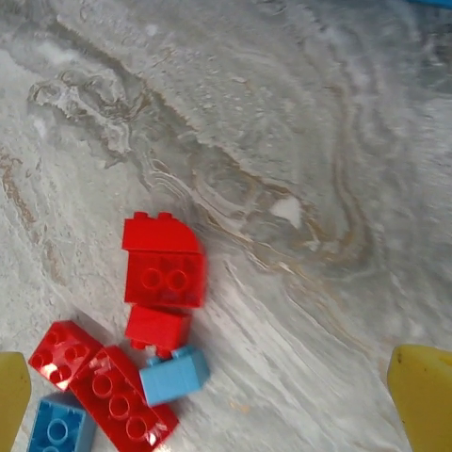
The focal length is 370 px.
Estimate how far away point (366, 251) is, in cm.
23.0
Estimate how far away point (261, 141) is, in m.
0.255
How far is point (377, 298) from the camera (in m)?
0.224
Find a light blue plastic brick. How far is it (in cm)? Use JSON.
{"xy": [64, 427], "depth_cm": 22.4}
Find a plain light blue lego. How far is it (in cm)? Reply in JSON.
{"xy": [169, 380], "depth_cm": 20.4}
